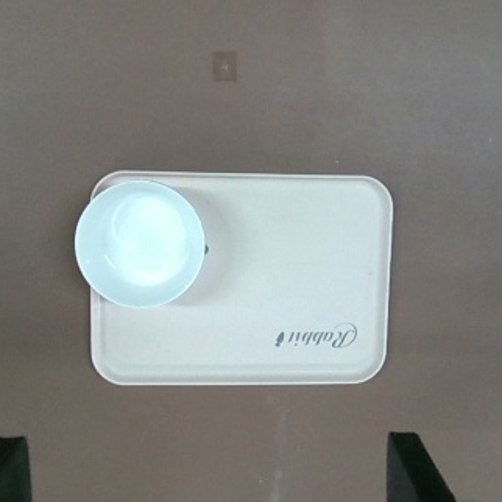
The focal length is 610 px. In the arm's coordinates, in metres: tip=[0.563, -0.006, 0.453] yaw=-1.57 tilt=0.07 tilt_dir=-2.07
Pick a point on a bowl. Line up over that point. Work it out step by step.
Bowl: at (139, 243)
Going straight down, the gripper lands at: (213, 225)
Error right in the image ~ -0.073 m
Error up in the image ~ -0.014 m
Image right, in the arm's axes = (cos(yaw), sin(yaw)) = (cos(-1.57), sin(-1.57)) = (0.001, -1.000)
Image up, in the arm's axes = (-sin(yaw), cos(yaw)) = (1.000, 0.001)
Move = error right * image right + error up * image up = -0.073 * (0.001, -1.000) + (-0.014) * (1.000, 0.001) = (-0.014, 0.073) m
Target = tip + move = (0.563, -0.006) + (-0.014, 0.073) = (0.549, 0.067) m
Distance to move = sqrt((-0.014)**2 + 0.073**2) = 0.074 m
Lined up before moving (within 0.02 m)? 0.074 >= 0.02, so no
